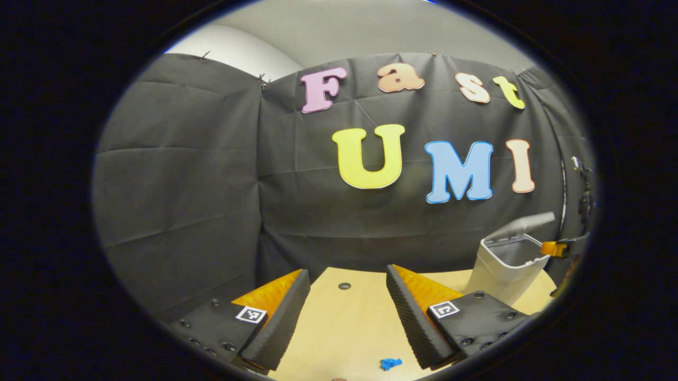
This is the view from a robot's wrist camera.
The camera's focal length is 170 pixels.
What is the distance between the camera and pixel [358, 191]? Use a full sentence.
Measured from the camera, pixel [358, 191] is 76.6cm away.
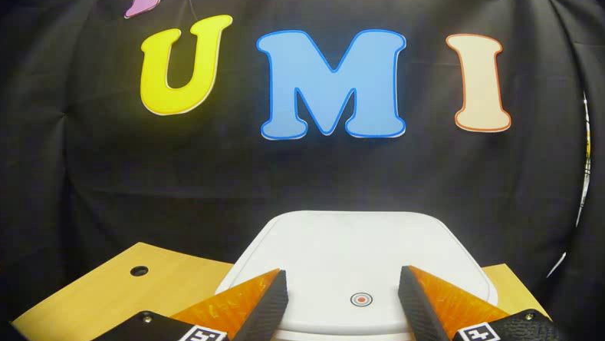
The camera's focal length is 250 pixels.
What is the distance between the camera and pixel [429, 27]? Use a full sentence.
Measured from the camera, pixel [429, 27] is 43.7cm away.
